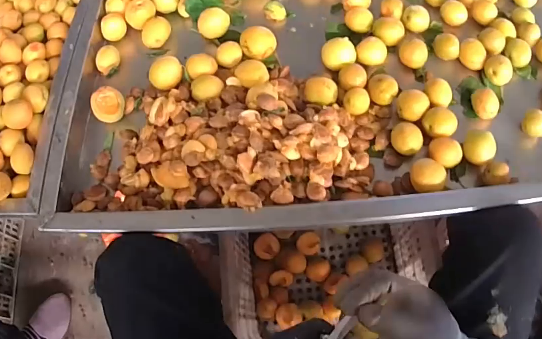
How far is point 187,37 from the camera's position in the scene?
0.672 meters

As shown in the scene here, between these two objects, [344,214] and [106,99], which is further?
[106,99]

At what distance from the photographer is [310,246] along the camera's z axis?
884mm

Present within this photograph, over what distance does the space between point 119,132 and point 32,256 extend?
0.572 m

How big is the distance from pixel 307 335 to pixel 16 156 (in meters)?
0.480

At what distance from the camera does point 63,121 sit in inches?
22.09

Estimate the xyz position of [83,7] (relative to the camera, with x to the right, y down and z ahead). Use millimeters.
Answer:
(-344, -292, 653)

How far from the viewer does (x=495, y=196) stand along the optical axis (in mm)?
471

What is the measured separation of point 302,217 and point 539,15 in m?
0.641

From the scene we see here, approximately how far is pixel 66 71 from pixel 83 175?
0.586ft

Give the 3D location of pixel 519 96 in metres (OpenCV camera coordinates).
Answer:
(0.407, -0.115, 0.577)

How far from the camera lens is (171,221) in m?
0.493

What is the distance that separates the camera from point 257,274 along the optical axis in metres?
0.865

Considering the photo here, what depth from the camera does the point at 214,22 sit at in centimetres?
63.2

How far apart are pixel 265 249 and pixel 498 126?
530 millimetres

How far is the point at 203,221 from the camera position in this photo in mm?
489

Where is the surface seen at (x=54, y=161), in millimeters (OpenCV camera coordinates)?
(-313, -7, 537)

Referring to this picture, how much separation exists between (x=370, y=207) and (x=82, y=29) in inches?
21.65

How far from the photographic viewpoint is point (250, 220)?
1.608ft
